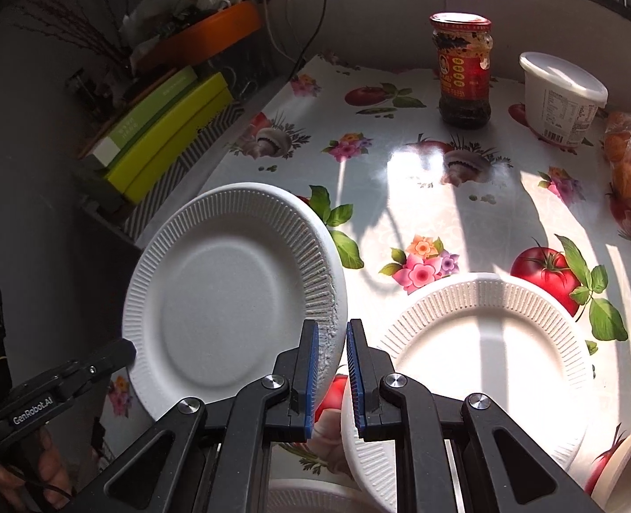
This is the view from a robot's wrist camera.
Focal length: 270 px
How far does the spot at <414, 290> lie from the point of view of this shot in cm?

19.2 centimeters

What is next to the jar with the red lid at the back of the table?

A white plastic tub with a lid stands to the right of the jar.

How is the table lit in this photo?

Bright light falls across parts of the table, leaving glare and strong shadows.

depth from camera for the red sauce jar at <464, 72>
Measure in cm.

20.0 centimeters

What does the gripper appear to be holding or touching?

The edge of a white plate

